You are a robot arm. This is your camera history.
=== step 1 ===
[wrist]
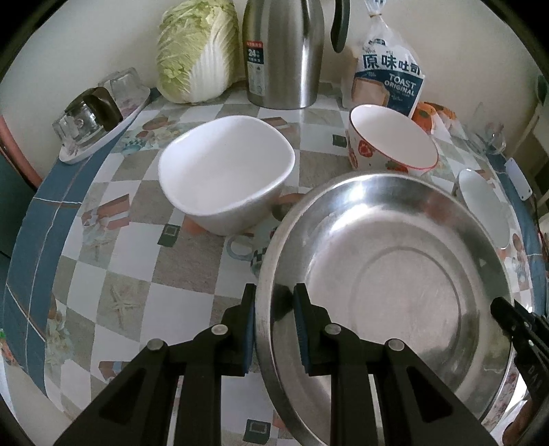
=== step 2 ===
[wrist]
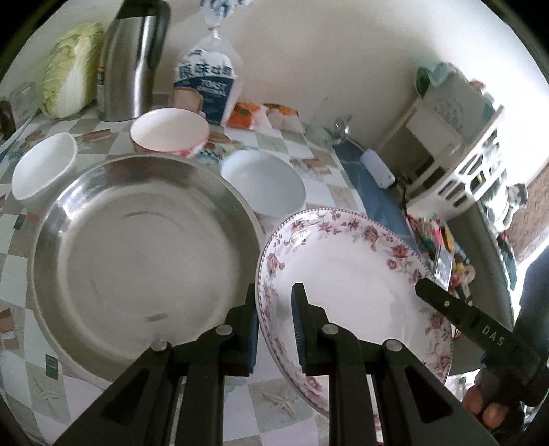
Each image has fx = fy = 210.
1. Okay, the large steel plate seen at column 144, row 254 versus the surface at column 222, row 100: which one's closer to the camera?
The large steel plate seen at column 144, row 254 is the nearer one.
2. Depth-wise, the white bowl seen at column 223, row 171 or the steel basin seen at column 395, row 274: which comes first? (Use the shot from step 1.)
It looks like the steel basin is nearer.
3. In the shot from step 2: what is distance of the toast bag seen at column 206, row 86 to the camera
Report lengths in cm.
About 28.7 cm.
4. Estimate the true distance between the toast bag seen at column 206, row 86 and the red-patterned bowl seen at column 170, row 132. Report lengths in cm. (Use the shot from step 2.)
It's about 11.3 cm.
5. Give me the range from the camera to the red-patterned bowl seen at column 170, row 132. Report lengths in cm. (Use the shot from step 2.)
It's about 26.7 cm away.
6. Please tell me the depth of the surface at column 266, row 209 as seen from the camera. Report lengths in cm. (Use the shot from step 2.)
Depth: 27.0 cm.
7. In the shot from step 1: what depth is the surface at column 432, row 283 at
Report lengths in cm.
Somewhere near 14.0 cm.
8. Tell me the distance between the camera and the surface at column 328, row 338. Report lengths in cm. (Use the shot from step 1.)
That's 7.1 cm.
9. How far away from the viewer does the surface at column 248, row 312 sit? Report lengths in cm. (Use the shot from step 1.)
The camera is 9.2 cm from the surface at column 248, row 312.
